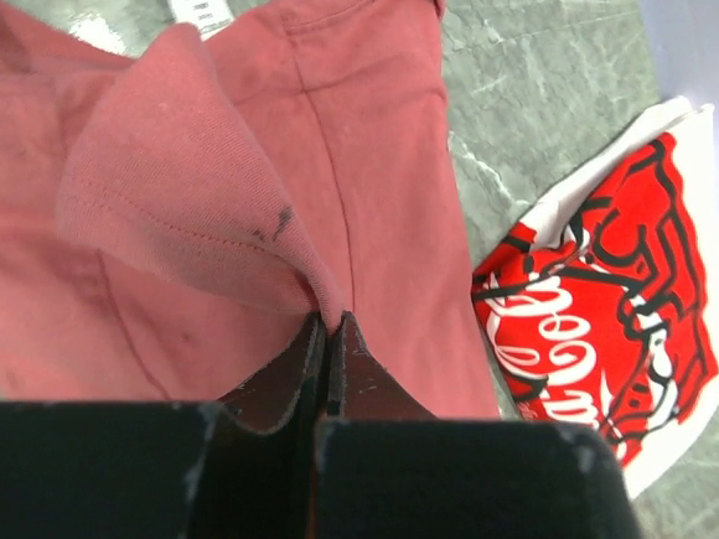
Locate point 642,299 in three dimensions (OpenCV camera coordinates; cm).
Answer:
(19.9, 2.1, 34.0)

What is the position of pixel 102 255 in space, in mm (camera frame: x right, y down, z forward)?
(-119, -6, 221)

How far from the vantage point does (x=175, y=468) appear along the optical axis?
31mm

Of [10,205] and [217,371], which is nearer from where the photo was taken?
[10,205]

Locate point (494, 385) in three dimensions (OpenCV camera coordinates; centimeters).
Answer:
(9.7, 8.4, 34.9)

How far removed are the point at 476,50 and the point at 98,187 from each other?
0.228 m

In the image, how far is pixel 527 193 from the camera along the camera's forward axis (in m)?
0.326

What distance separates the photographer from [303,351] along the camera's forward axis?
0.107m

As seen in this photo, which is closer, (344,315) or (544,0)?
(344,315)

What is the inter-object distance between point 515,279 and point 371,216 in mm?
93

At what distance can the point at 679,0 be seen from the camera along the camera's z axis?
314 mm

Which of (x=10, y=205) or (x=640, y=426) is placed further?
(x=640, y=426)

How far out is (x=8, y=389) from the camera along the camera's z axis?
216mm

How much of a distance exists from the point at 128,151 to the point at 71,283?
103 millimetres

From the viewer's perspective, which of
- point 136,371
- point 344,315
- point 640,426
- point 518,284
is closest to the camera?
point 344,315

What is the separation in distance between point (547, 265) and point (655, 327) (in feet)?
0.428

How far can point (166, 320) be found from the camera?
0.790 ft

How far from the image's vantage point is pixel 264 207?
0.464ft

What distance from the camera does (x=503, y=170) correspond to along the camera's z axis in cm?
31.4

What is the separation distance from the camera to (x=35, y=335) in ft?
0.709

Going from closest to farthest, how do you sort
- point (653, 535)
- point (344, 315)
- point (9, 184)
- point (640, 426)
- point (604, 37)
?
point (344, 315) → point (9, 184) → point (604, 37) → point (640, 426) → point (653, 535)

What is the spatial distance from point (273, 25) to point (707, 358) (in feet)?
1.379

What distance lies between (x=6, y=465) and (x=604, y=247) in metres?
0.347
